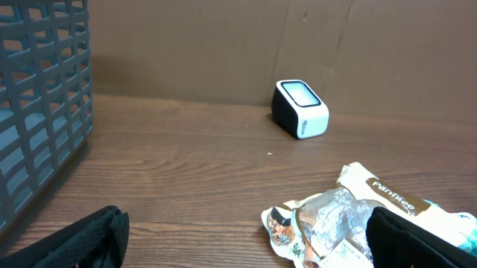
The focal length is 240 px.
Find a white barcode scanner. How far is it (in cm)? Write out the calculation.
Position in the image: (300, 109)
Opposite edges: (275, 86), (320, 134)
Size in pixels = sqrt((320 - 275)^2 + (134 - 86)^2) = 66 px
Physical size: about 14.3 cm
Distance = focal length * physical size / size in pixels = 240 * 14.3 / 66 = 52.0 cm
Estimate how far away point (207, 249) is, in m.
0.27
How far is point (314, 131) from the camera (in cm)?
52.1
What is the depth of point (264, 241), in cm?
28.7
